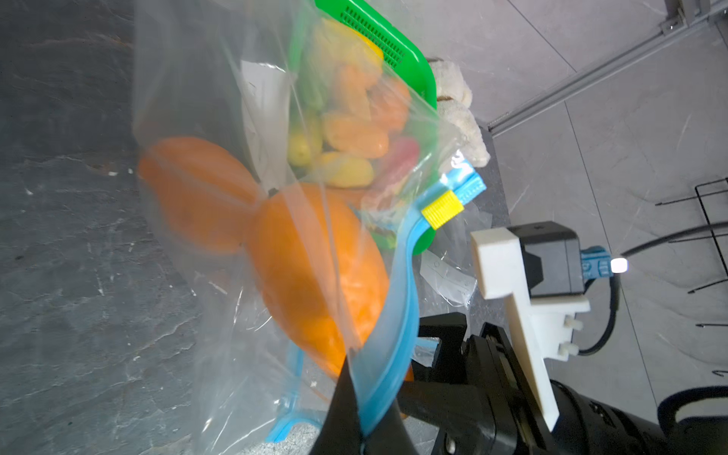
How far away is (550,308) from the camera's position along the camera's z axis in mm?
120

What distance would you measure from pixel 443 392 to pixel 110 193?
346mm

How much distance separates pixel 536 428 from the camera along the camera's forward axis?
0.115 meters

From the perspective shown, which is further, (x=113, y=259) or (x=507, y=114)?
(x=507, y=114)

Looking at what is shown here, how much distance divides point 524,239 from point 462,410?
85 mm

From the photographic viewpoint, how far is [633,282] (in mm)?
576

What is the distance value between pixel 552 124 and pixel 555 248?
2.613ft

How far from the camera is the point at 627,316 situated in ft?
1.903

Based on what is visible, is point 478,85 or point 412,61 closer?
point 412,61

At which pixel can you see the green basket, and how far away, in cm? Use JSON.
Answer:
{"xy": [410, 63], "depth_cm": 47.8}

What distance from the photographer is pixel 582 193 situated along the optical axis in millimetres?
661

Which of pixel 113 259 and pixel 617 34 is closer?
pixel 113 259

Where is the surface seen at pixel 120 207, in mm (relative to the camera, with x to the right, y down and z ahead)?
(-252, -10, 264)

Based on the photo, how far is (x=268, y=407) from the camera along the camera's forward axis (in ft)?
0.965

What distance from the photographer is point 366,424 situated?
6.2 cm

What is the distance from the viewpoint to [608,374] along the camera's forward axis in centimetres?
60.1

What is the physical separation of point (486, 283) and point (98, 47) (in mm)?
443

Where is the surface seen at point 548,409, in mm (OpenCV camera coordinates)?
(89, 86, 122)
